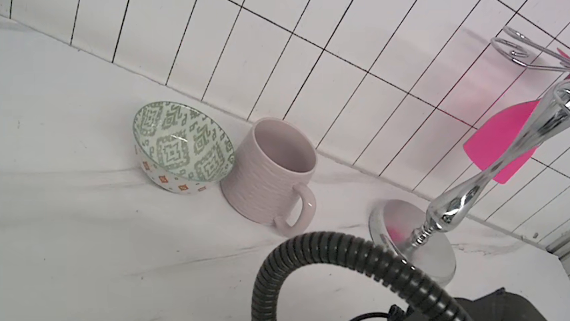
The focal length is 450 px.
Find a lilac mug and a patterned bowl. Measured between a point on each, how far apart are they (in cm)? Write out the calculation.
Lilac mug: pixel (266, 181), depth ~ 50.7 cm
Patterned bowl: pixel (186, 154), depth ~ 52.9 cm
Offset across the image ~ 9.9 cm
Depth offset = 52.9 - 50.7 = 2.2 cm
Straight-line distance = sqrt(offset across the image**2 + depth offset**2) = sqrt(9.9**2 + 2.2**2) = 10.1 cm
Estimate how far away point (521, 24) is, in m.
0.614
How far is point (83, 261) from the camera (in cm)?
40.8
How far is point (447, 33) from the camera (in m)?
0.620
